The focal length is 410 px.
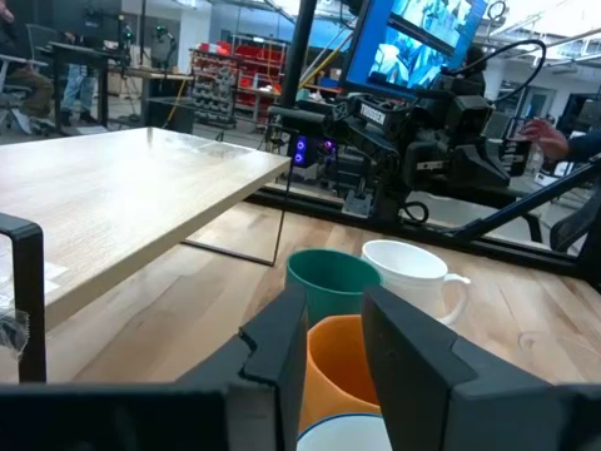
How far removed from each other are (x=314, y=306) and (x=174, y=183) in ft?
0.486

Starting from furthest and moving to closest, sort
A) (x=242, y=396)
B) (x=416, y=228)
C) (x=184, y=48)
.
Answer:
(x=184, y=48), (x=416, y=228), (x=242, y=396)

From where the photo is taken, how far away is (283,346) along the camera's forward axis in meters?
0.069

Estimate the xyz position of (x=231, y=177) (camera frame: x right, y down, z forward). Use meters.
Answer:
(-0.064, -0.044, 0.372)

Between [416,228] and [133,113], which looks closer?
[416,228]

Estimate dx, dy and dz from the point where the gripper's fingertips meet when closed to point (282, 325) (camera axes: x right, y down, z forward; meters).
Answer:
(-0.013, -0.001, -0.030)

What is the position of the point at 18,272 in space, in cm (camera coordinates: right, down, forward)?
(-9.6, 1.6, 13.6)

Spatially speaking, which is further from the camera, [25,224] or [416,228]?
[416,228]

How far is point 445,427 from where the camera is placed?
58 millimetres

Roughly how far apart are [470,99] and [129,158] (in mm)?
427

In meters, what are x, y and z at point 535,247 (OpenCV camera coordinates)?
(0.448, 0.042, 0.771)

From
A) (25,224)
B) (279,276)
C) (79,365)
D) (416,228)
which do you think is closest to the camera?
(25,224)

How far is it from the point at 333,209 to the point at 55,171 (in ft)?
1.811

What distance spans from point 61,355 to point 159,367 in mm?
74

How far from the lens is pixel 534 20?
3434 mm

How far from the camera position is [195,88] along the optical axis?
3549 millimetres

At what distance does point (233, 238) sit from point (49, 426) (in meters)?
0.576

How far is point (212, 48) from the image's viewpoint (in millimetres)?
3596

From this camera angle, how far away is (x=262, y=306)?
442mm

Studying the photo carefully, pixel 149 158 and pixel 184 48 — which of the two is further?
pixel 184 48

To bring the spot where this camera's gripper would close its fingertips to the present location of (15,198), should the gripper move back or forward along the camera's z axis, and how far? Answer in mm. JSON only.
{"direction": "forward", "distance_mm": 136}

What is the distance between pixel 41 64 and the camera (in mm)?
3125

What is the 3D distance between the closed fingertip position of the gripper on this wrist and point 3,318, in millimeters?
117

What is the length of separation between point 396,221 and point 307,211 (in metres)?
0.171

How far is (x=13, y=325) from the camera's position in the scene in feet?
0.454

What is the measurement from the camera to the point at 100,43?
3.176m

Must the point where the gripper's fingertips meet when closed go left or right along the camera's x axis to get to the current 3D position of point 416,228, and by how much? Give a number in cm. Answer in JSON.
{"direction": "right", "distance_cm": 20.8}
